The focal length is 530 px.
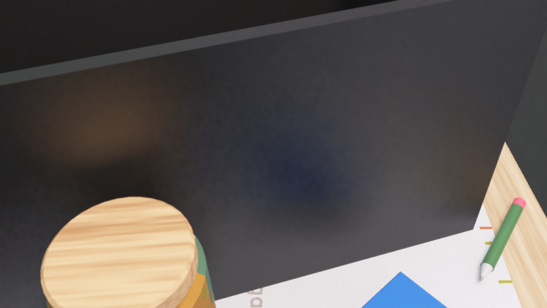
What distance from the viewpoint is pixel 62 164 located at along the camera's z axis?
0.903 feet

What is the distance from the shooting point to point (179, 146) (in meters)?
0.290

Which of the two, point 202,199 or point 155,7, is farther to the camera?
point 155,7

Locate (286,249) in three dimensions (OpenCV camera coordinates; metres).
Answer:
(0.010, 0.069, 0.383)

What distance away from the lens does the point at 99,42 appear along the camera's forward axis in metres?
0.504

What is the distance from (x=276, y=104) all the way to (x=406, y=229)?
181 millimetres

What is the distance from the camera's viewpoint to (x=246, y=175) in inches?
12.59

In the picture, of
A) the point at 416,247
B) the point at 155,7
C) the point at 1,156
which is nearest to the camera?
the point at 1,156

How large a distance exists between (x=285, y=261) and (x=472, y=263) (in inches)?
5.93

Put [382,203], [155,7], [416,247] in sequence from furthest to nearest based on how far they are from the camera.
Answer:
[155,7]
[416,247]
[382,203]

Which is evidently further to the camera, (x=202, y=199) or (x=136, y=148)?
(x=202, y=199)

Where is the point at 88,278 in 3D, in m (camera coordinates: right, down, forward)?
(-0.085, 0.057, 0.242)

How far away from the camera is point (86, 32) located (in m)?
0.494

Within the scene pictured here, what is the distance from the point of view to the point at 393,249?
0.426 meters

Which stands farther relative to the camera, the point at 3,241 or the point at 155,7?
the point at 155,7

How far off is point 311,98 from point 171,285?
0.412 ft

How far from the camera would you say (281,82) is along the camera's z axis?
28.0 cm

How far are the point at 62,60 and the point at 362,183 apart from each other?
322 mm

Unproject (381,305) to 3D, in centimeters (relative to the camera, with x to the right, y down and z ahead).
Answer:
(7.2, 10.0, 34.9)

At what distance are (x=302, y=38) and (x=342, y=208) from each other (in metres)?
0.145

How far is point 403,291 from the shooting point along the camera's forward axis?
35.6cm

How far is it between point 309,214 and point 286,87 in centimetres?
11.3

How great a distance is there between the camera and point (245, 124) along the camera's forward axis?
29.3 centimetres
